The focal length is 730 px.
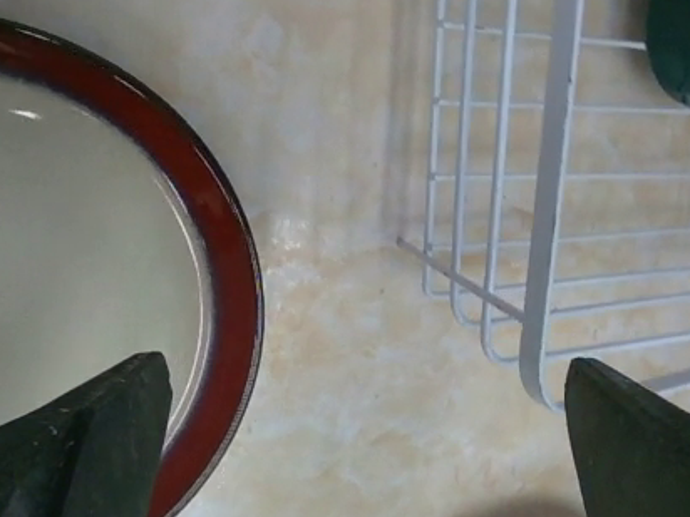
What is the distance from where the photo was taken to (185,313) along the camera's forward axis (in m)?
0.28

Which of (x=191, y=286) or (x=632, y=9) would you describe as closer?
(x=191, y=286)

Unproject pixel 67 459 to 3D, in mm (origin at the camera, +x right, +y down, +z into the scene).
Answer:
(-38, 28, 100)

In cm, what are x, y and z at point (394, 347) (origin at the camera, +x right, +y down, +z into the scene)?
(2.3, 4.2, 33.6)

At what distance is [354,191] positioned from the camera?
310mm

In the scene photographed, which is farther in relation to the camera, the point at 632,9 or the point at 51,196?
the point at 632,9

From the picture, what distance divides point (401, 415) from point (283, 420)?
0.06 m

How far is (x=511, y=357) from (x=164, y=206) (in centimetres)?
19.7

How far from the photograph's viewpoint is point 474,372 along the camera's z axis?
1.190ft

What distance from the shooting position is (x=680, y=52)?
1.057ft

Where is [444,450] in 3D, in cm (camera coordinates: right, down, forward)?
(5.1, 9.8, 36.4)

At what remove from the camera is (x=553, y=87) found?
8.06 inches

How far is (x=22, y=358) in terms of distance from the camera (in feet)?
0.84

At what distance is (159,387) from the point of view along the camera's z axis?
0.15 m

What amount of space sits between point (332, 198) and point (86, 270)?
0.338 ft

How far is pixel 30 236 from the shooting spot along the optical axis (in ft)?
0.81

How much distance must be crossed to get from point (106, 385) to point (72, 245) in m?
0.14

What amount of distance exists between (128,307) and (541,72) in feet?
0.71

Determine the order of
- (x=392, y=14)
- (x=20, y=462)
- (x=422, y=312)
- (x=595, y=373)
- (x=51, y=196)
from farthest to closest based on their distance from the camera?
1. (x=422, y=312)
2. (x=392, y=14)
3. (x=51, y=196)
4. (x=595, y=373)
5. (x=20, y=462)

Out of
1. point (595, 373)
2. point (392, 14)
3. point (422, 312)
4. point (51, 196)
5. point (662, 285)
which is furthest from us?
point (662, 285)

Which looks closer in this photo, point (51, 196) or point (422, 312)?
point (51, 196)

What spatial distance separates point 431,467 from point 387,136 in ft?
0.55

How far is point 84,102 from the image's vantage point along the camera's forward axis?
0.24 m
